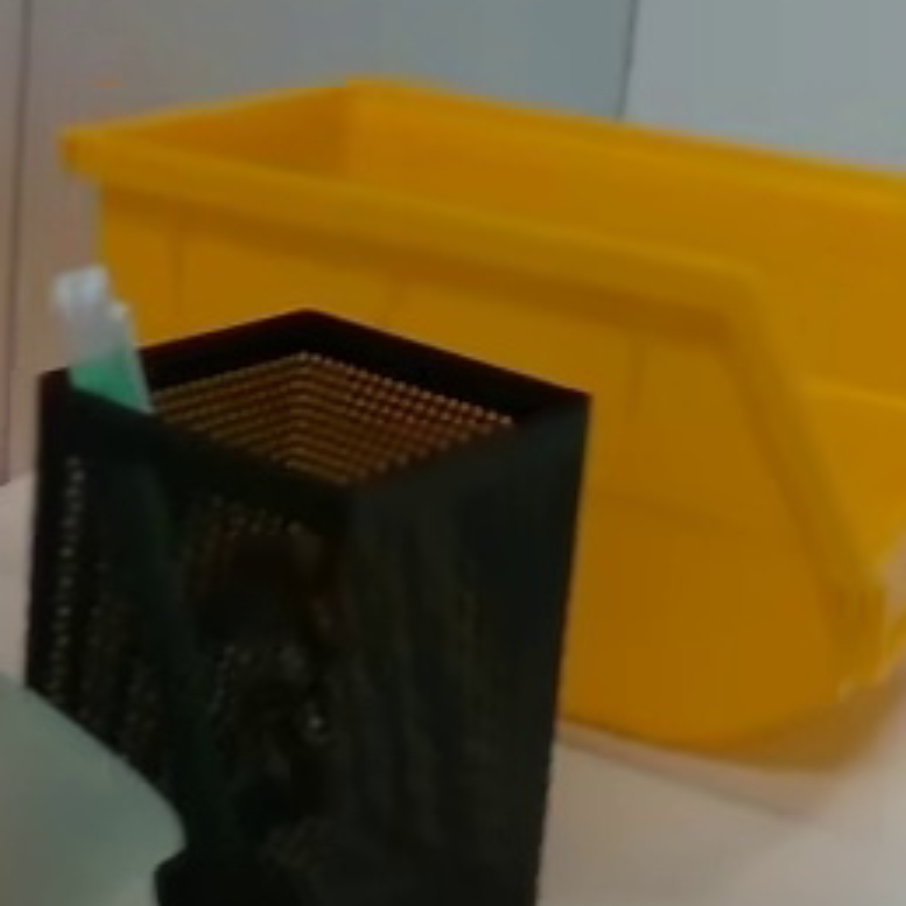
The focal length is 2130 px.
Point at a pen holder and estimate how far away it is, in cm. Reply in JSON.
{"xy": [302, 568], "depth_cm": 34.4}
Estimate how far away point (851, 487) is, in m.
0.58
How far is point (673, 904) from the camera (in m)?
0.44
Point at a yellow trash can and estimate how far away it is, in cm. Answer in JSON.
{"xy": [767, 327], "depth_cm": 45.6}
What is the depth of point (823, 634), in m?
0.47
